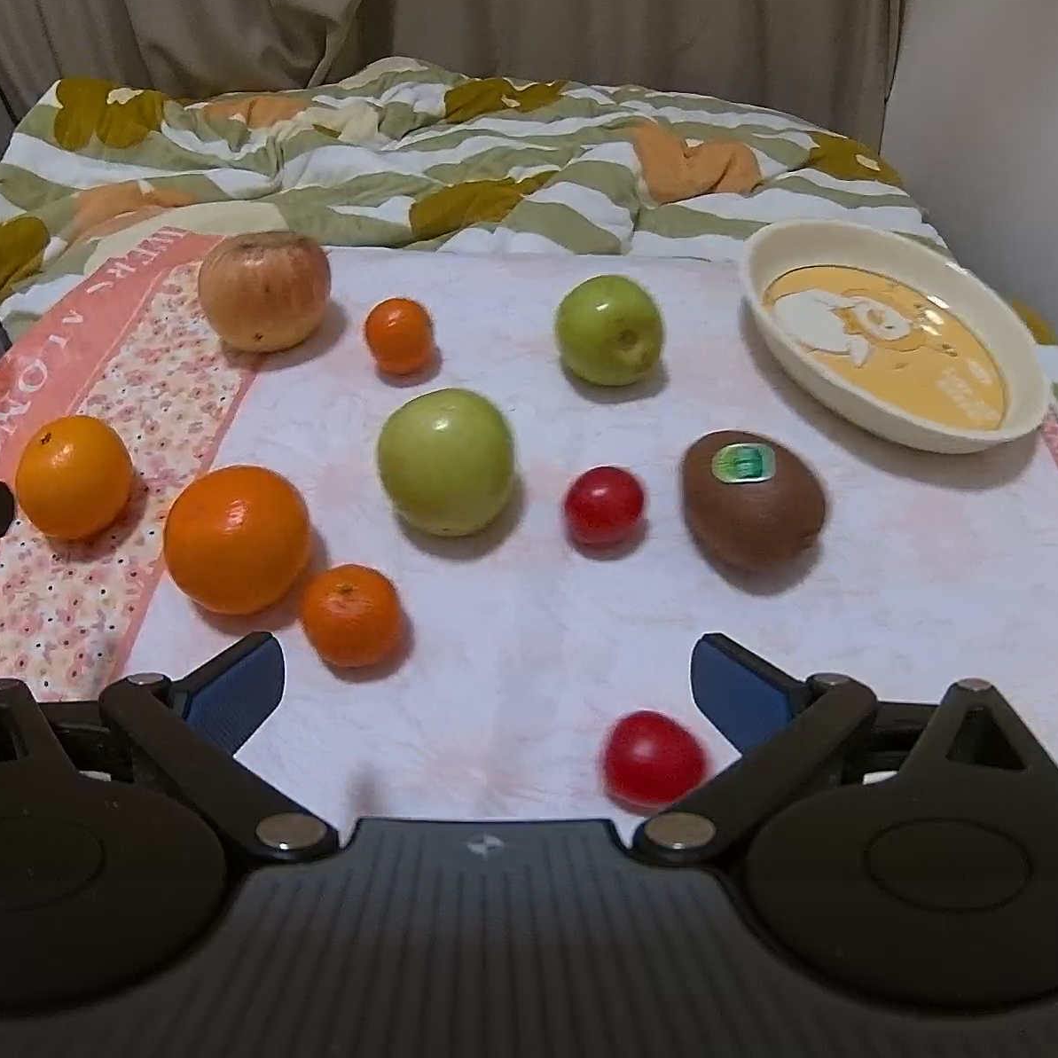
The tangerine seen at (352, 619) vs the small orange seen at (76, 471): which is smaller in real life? The tangerine
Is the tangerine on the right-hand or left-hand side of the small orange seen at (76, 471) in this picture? Right
